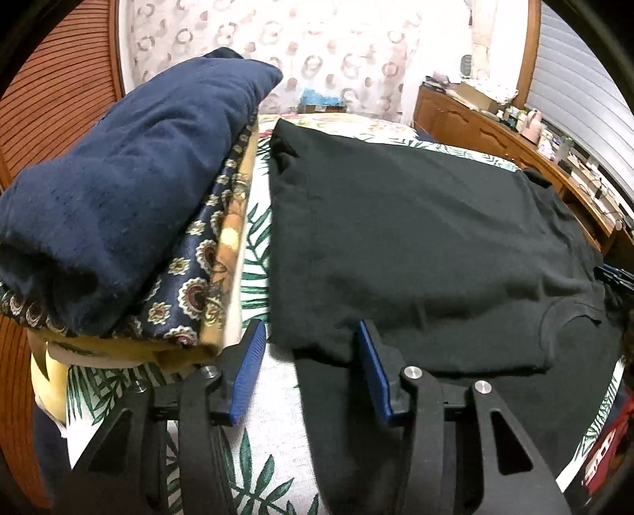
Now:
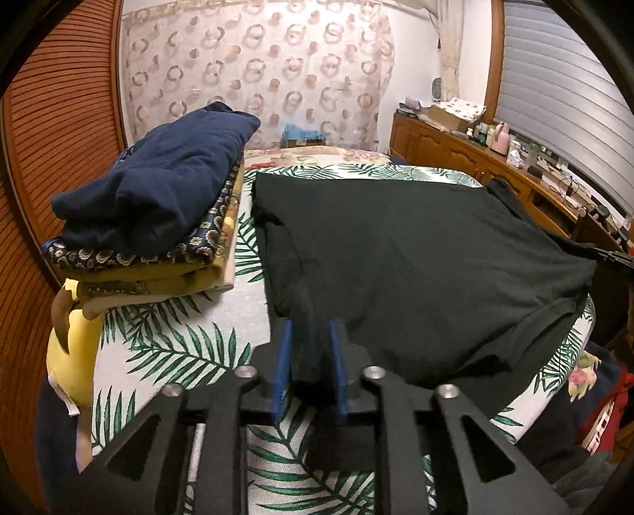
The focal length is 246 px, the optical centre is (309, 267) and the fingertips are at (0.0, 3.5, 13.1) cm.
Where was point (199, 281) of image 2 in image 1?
[180, 361]
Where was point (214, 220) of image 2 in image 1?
[197, 253]
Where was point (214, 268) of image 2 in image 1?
[203, 347]
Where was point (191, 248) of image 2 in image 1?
[152, 332]
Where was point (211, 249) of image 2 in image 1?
[191, 326]
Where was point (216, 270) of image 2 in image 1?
[208, 348]
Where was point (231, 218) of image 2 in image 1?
[233, 230]
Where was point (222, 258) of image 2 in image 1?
[217, 323]
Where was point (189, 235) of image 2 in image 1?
[147, 298]
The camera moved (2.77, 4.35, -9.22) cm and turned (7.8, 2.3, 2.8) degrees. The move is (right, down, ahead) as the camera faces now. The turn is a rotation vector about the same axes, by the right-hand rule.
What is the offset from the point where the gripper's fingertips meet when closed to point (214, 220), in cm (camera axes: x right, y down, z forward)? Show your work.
In image 1: (197, 253)
Lens distortion: small
Without the rotation = (197, 253) rotated by (-7.8, -2.3, -2.8) degrees = (185, 292)
Disparity in y = 292 - 220 = 72 px
Pixels from centre = 292 - 267 = 25 px
Depth = (focal length × move down - pixels from centre × move ahead) / disparity = (246 × 4.35 - 25 × (-9.22)) / 72 = (1070.1 - (-230.5)) / 72 = 1300.6 / 72 = 18.1 cm
Right of the camera ≈ -7.5 cm
Down from the camera ≈ -3.7 cm
Offset = (right, down, depth) - fingertips = (-7.5, -3.7, 18.1) - (0.0, 3.5, 13.1) = (-7.5, -7.2, 5.0) cm
Is that point where the fingertips would close? no
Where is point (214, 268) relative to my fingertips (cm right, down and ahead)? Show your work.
In image 1: (203, 347)
Lens distortion: large, but it mostly cancels out here
Without the rotation = (203, 347) rotated by (-7.8, -2.3, -2.8) degrees = (190, 394)
Disparity in y = 394 - 268 = 126 px
Pixels from centre = 394 - 267 = 127 px
Depth = (focal length × move down - pixels from centre × move ahead) / disparity = (246 × 4.35 - 127 × (-9.22)) / 126 = (1070.1 - (-1170.94)) / 126 = 2241.04 / 126 = 17.8 cm
Right of the camera ≈ -7.3 cm
Down from the camera ≈ 0.1 cm
Offset = (right, down, depth) - fingertips = (-7.3, 0.1, 17.8) - (0.0, 3.5, 13.1) = (-7.3, -3.4, 4.7) cm
Is that point where the fingertips would close? no
